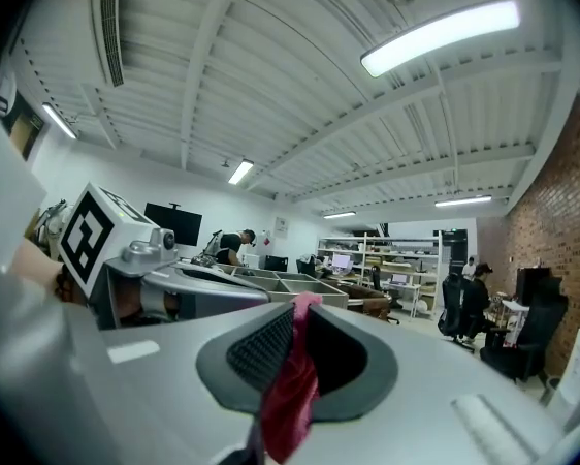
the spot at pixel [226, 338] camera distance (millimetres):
64
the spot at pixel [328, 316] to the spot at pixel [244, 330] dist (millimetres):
52
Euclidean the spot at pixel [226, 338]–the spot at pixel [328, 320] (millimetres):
58
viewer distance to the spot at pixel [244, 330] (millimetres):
70
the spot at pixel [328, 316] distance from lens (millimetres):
94
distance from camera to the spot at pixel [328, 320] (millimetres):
89
